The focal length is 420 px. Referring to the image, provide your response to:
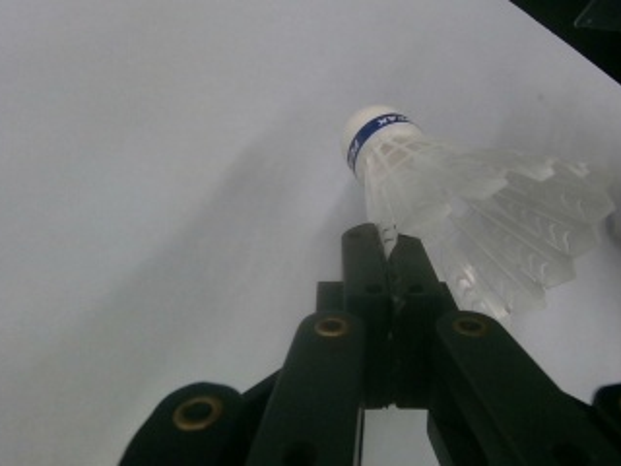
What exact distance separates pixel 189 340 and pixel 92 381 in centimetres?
3.0

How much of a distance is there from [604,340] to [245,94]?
212 mm

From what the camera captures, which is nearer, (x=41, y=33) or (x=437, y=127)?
(x=41, y=33)

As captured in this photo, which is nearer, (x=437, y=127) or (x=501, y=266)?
(x=501, y=266)

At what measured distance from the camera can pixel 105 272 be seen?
14.9cm

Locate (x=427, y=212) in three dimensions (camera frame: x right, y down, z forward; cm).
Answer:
(2.8, -0.5, 10.0)

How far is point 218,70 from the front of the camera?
202mm

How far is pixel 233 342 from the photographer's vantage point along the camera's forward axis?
15.1 centimetres

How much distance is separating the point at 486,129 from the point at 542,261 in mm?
152

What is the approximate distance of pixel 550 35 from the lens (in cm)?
30.5

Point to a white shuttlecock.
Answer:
(449,183)

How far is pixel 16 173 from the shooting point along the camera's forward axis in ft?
0.507

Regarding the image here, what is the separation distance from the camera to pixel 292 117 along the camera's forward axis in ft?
0.667

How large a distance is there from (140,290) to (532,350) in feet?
0.546

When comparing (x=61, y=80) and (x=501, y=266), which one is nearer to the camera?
(x=501, y=266)

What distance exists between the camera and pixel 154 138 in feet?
0.580

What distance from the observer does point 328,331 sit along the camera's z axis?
70 mm

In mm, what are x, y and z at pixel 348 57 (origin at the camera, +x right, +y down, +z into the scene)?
(21, -98, 233)
